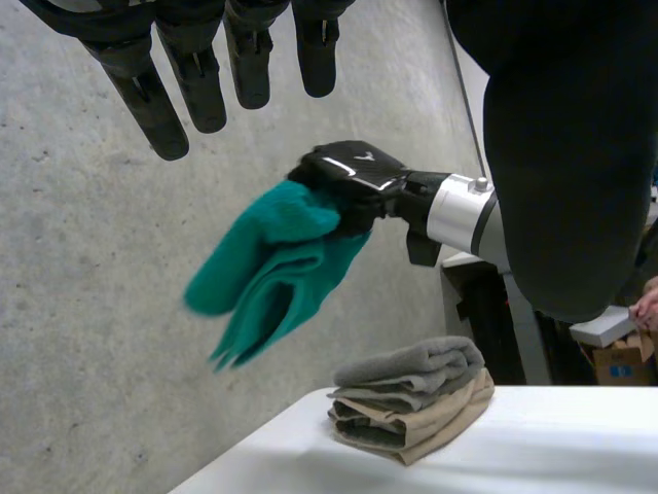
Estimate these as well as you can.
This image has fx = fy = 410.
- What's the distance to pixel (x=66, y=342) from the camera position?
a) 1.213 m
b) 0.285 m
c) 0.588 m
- c)
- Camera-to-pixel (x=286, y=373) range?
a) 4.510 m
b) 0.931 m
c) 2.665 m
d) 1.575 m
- b)
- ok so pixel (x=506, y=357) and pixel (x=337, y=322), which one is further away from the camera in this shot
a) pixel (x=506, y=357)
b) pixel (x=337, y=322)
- a)
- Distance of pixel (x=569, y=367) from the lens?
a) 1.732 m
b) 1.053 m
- a)
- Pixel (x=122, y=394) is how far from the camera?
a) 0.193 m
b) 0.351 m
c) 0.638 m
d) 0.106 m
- c)
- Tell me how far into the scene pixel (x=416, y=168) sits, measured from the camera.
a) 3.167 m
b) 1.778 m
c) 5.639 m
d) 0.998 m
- b)
